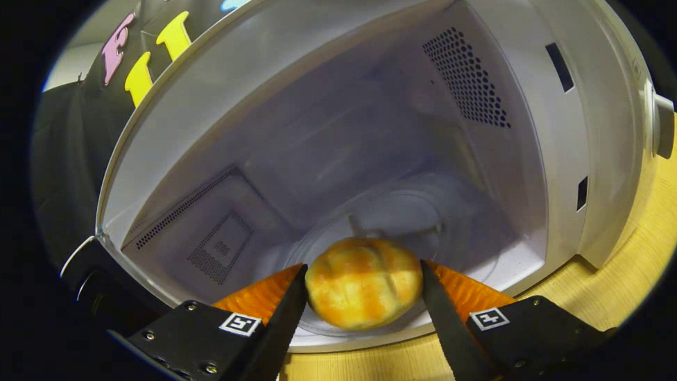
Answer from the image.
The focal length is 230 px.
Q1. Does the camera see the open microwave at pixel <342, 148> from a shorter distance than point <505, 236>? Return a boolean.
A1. false

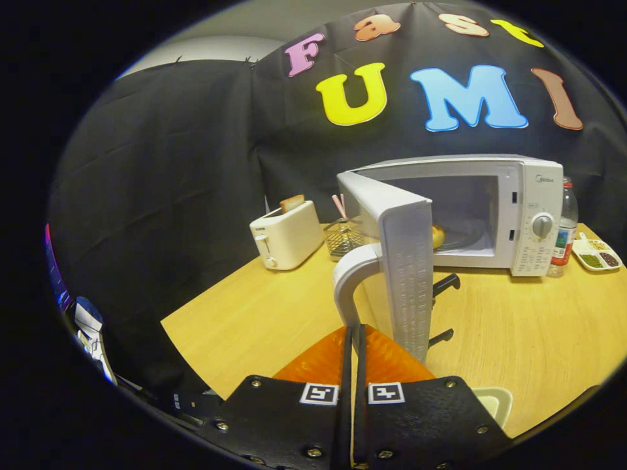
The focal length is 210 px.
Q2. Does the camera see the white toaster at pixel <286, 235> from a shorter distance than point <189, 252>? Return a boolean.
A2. true

